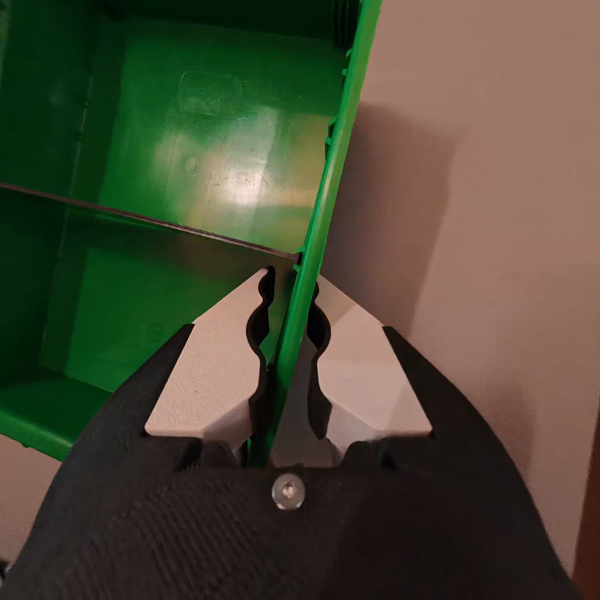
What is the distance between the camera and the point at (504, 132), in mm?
191

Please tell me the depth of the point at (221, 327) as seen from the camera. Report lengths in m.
0.09

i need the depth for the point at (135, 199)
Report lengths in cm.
19

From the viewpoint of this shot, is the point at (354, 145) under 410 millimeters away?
Yes

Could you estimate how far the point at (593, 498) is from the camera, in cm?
18

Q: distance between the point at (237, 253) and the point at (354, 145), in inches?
5

